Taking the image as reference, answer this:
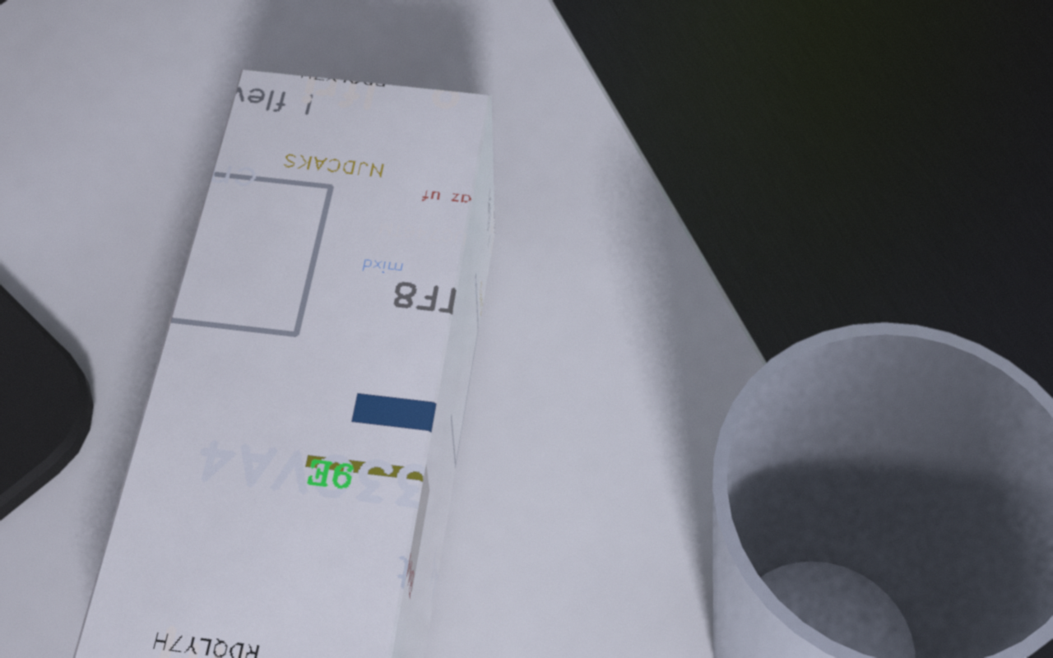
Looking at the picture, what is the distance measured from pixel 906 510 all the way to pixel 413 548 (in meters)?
0.13

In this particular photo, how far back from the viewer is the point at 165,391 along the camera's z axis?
1.224 ft

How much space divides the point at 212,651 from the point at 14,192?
0.21 m

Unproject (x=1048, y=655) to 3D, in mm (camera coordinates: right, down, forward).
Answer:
(367, 229, 1065)

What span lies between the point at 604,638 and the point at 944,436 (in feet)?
0.37

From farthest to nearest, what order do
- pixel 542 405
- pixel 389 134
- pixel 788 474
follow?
pixel 542 405 > pixel 389 134 > pixel 788 474

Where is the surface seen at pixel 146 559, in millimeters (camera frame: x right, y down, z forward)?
(-88, 53, 351)

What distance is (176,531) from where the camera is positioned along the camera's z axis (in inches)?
13.95

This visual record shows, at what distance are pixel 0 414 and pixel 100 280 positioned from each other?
5.6 cm

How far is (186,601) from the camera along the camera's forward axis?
0.35 m

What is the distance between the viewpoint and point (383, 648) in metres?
0.34

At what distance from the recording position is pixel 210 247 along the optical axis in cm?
39.4

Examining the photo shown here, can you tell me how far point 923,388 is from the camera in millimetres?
350

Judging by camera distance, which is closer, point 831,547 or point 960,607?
point 960,607

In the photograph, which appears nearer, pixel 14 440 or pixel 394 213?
pixel 394 213

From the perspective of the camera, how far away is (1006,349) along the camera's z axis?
1.19m

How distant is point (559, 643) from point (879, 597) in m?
0.09

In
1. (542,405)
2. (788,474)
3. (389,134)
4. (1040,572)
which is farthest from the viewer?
(542,405)

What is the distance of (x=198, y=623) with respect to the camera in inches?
13.51

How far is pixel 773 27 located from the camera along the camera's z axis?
4.443 feet

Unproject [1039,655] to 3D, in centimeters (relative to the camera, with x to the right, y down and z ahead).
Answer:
(36.1, 23.0, 106.5)

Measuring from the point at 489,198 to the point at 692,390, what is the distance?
8.3 centimetres

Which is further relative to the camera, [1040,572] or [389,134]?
[389,134]
